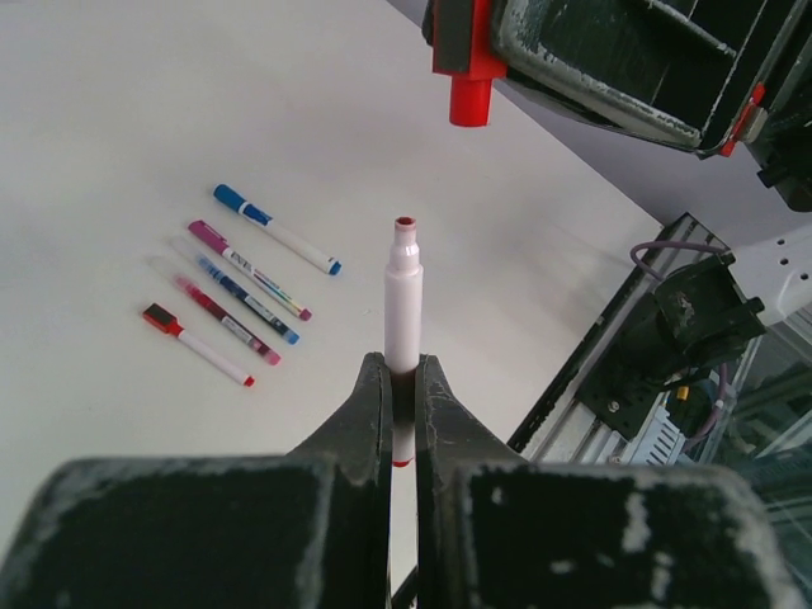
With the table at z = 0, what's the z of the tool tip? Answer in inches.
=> 10.5 inches
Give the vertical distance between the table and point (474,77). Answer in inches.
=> 13.5 inches
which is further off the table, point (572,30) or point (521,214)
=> point (572,30)
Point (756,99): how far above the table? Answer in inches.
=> 13.6 inches
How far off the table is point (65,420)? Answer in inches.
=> 0.0 inches
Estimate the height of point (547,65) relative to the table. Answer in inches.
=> 13.7 inches
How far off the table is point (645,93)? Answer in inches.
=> 13.4 inches
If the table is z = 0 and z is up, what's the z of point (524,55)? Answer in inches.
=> 13.8 inches
